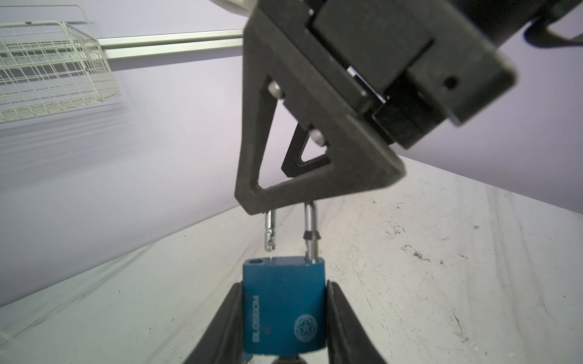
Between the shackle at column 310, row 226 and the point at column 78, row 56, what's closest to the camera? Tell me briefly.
The shackle at column 310, row 226 is in front.
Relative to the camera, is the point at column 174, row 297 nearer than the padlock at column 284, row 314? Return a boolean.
False
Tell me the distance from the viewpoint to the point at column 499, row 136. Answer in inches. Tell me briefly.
I'd estimate 21.1 inches.
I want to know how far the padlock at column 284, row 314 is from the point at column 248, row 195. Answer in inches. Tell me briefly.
2.1 inches or so.
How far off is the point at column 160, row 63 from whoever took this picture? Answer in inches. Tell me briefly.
Estimated at 16.5 inches.
